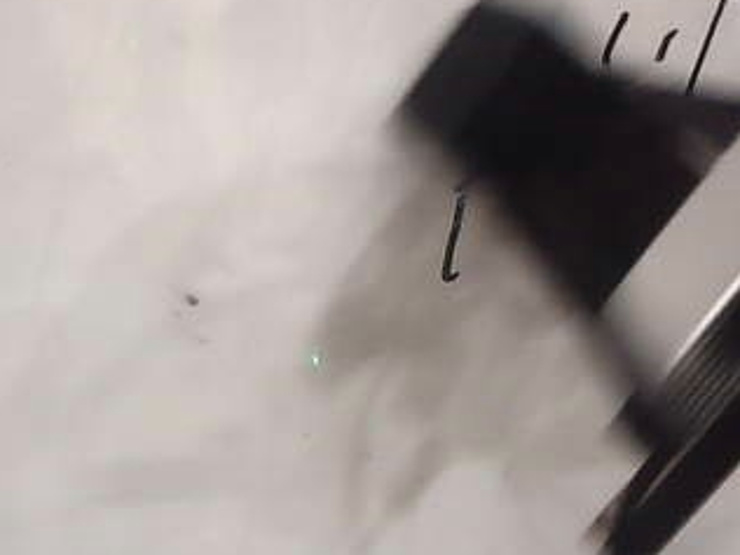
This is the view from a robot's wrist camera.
| the eraser seen at column 537, row 144 depth (millimeters) | 310 |
| greater camera distance (the spot at pixel column 551, row 481, the spot at pixel column 406, row 197) | spot at pixel column 551, row 481 |
| estimated depth of the spot at pixel column 181, row 144 (millimeters) | 284 |
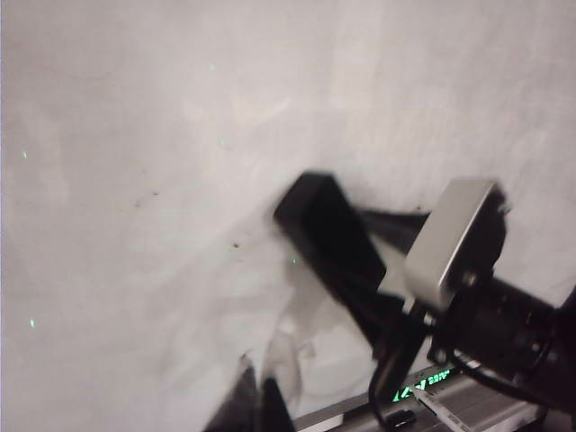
| the eraser seen at column 328, row 229 depth (millimeters) | 314 |
| greater camera distance (the spot at pixel column 283, row 133, the spot at pixel column 143, row 46) | spot at pixel column 283, row 133 |
| estimated depth of the spot at pixel column 507, row 30 (millimeters) | 346 |
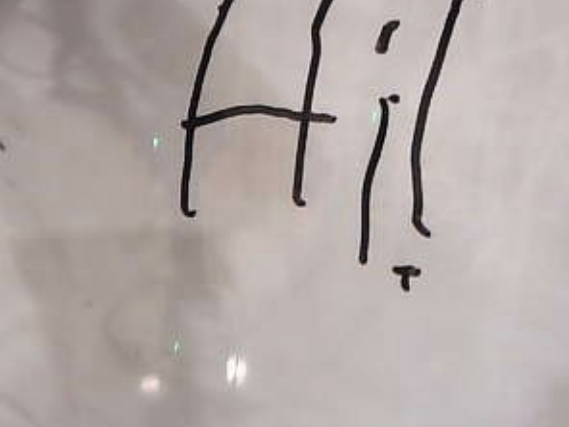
| the spot at pixel column 114, row 183 depth (millimeters) | 323 |
| greater camera distance (the spot at pixel column 302, row 179, the spot at pixel column 93, row 406) | spot at pixel column 93, row 406 |
| estimated depth of the spot at pixel column 12, row 75 (millimeters) | 329 |
